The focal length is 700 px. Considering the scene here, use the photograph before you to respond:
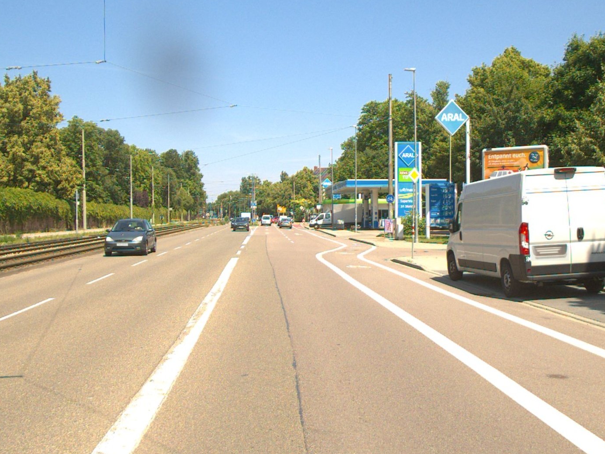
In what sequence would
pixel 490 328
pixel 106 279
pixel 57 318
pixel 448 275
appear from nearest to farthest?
pixel 490 328 < pixel 57 318 < pixel 106 279 < pixel 448 275

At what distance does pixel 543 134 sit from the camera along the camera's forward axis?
42138 mm

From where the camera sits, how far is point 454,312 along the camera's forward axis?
1156 cm

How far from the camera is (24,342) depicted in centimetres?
894

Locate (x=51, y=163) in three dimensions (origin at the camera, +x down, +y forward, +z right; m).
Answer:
(-6.01, 69.71, -24.86)

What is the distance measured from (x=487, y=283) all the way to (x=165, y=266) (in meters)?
9.98

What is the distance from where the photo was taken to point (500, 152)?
41.6m

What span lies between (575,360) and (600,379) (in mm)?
908

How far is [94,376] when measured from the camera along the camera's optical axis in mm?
6851

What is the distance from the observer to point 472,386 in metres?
6.56

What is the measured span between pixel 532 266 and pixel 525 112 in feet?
98.3

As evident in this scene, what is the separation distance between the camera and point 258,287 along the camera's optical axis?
1551cm

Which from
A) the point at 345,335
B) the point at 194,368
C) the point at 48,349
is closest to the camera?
the point at 194,368

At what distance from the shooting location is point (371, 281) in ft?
56.0

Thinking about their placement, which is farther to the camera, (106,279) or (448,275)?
(448,275)

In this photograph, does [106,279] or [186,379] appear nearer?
[186,379]

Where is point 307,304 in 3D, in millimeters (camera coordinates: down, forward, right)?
(1294, 12417, 96)

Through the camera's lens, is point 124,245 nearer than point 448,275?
No

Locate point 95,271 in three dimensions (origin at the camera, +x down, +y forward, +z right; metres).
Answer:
(1.21, 20.04, -5.89)

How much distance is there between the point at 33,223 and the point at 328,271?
1895 inches

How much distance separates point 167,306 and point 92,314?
132 cm

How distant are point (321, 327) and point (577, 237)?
6.78 meters

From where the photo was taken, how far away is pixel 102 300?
13.2 m
